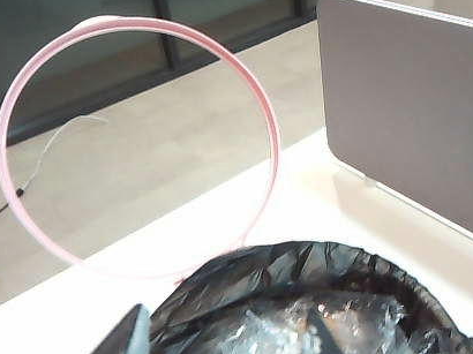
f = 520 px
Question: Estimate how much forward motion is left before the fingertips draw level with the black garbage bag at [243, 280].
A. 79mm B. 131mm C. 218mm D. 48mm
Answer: C

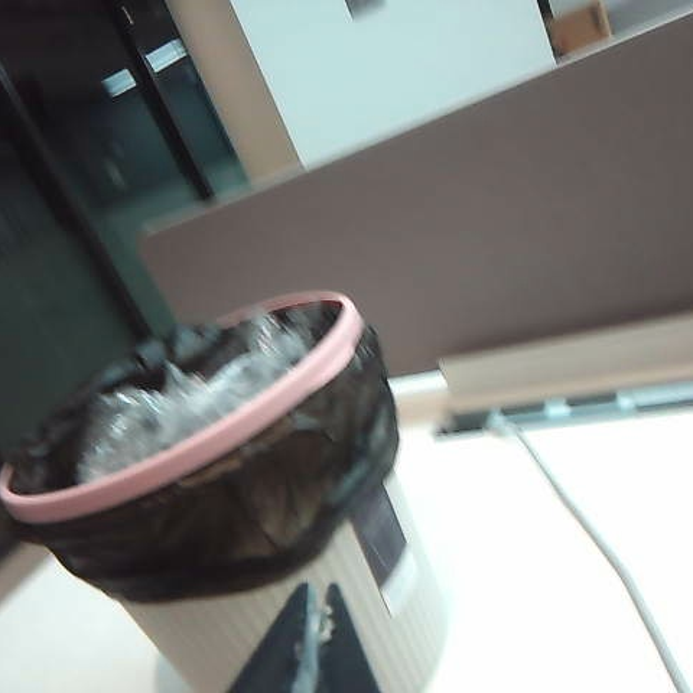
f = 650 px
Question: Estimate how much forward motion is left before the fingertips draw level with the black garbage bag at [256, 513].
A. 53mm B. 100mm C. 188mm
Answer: C

